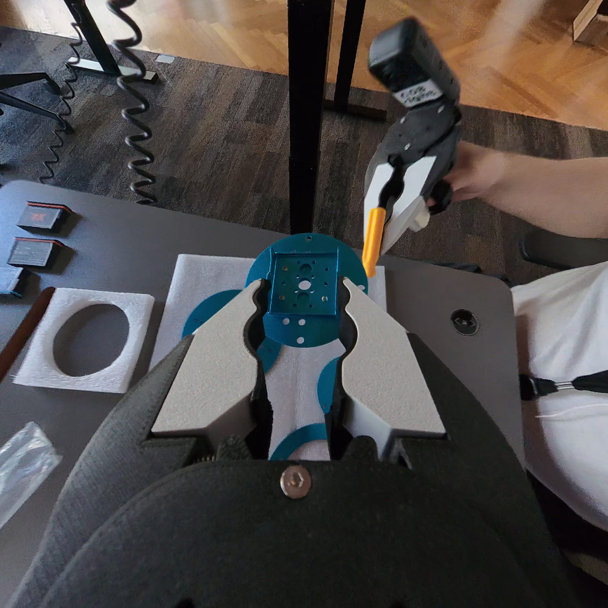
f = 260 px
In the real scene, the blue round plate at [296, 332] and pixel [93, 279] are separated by 328 mm, point to point.
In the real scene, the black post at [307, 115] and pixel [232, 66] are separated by 1634 mm, point to point.
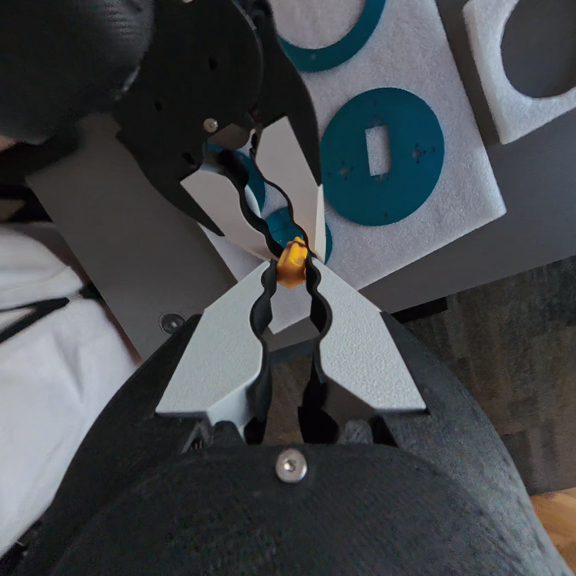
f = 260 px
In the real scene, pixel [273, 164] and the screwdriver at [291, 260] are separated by 53 mm, point to point.
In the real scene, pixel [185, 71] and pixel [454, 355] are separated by 1314 mm, point to point.
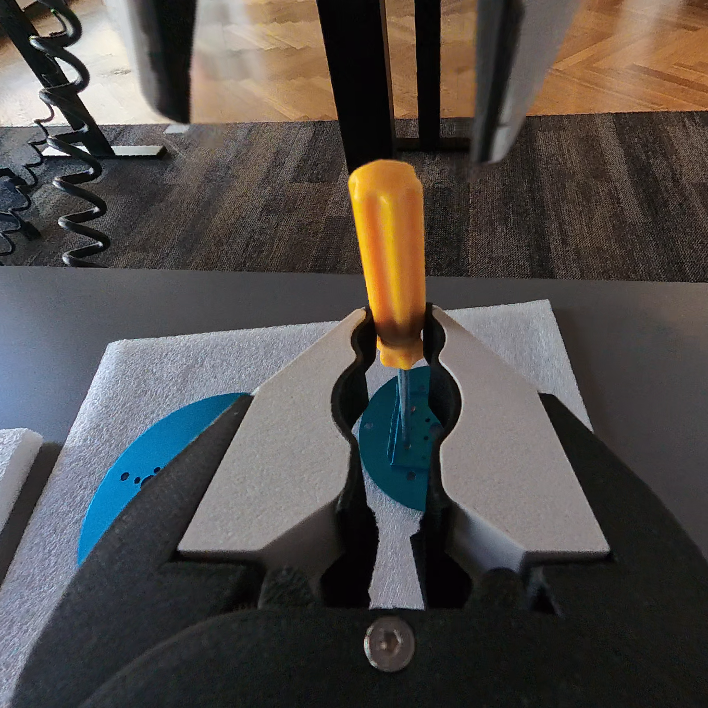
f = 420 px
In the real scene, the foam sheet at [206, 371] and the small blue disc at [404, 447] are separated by 131 mm, point to point.
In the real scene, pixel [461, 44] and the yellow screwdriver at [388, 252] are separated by 2800 mm, point to point.
